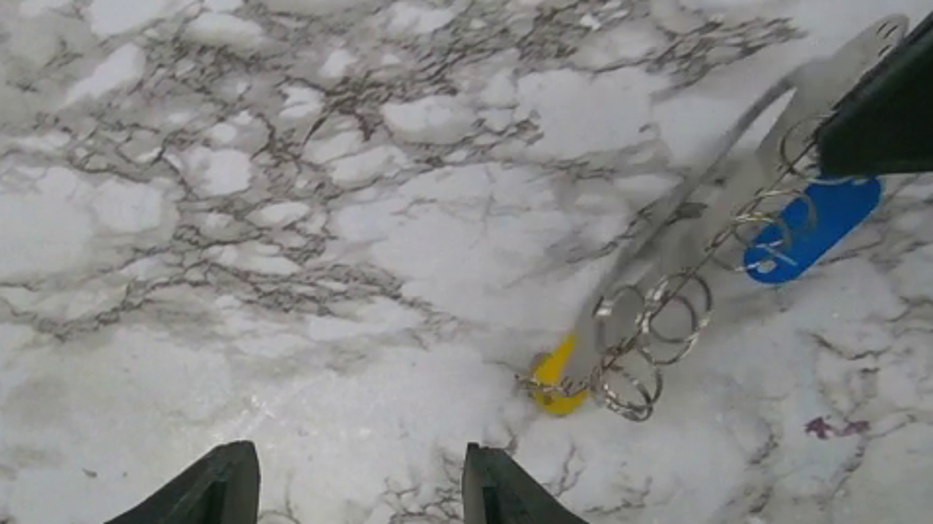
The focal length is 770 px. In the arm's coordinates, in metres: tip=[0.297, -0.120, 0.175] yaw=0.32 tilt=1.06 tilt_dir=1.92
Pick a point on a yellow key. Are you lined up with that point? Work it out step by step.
Yellow key: pixel (554, 378)
Going straight down, the gripper lands at: (397, 488)
Error right in the picture ~ 0.064 m
Error up in the picture ~ 0.043 m
Picture right, in the arm's axes = (cos(yaw), sin(yaw)) = (cos(0.32), sin(0.32)) = (0.949, 0.315)
Picture up, in the arm's axes = (-sin(yaw), cos(yaw)) = (-0.315, 0.949)
Move = error right * picture right + error up * picture up = 0.064 * (0.949, 0.315) + 0.043 * (-0.315, 0.949) = (0.047, 0.061) m
New position = tip + move = (0.297, -0.120) + (0.047, 0.061) = (0.344, -0.059) m
Length of the move = sqrt(0.047**2 + 0.061**2) = 0.077 m
Lined up (within 0.02 m)? 0.077 >= 0.02, so no
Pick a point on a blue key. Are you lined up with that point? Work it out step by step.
Blue key: pixel (813, 232)
Going straight down, the gripper lands at: (397, 488)
Error right in the picture ~ 0.131 m
Error up in the picture ~ 0.074 m
Picture right, in the arm's axes = (cos(yaw), sin(yaw)) = (cos(0.32), sin(0.32)) = (0.949, 0.315)
Picture up, in the arm's axes = (-sin(yaw), cos(yaw)) = (-0.315, 0.949)
Move = error right * picture right + error up * picture up = 0.131 * (0.949, 0.315) + 0.074 * (-0.315, 0.949) = (0.101, 0.111) m
New position = tip + move = (0.297, -0.120) + (0.101, 0.111) = (0.398, -0.009) m
Length of the move = sqrt(0.101**2 + 0.111**2) = 0.150 m
Lined up (within 0.02 m)? 0.150 >= 0.02, so no
